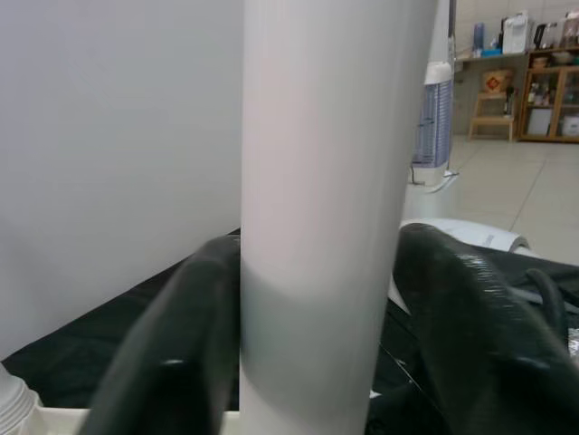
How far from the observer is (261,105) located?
67 mm

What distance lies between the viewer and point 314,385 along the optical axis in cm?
7.7

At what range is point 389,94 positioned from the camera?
0.062 m

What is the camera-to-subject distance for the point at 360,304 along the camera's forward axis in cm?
7.4

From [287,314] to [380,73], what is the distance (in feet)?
0.158

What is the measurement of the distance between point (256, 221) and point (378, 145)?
27 mm

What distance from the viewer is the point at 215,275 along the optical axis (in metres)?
0.071

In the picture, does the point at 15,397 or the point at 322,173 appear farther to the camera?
the point at 15,397

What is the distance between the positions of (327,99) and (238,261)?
0.126ft

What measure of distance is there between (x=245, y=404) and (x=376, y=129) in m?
0.067

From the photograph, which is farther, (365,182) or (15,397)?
(15,397)

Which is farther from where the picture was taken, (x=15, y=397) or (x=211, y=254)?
(x=15, y=397)

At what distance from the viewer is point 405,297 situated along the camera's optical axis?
0.279 ft

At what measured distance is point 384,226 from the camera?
70mm

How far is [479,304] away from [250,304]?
0.044 m

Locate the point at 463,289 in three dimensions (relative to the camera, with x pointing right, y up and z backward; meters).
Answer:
(0.032, -0.013, -0.068)

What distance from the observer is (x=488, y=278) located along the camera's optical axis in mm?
68

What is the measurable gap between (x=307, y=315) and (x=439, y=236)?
0.034 meters

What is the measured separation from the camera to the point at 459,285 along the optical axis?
2.71 inches

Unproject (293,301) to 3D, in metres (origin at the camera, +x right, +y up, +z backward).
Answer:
(0.000, -0.017, -0.073)

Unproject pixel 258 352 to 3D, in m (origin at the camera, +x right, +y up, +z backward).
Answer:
(-0.007, -0.030, -0.080)
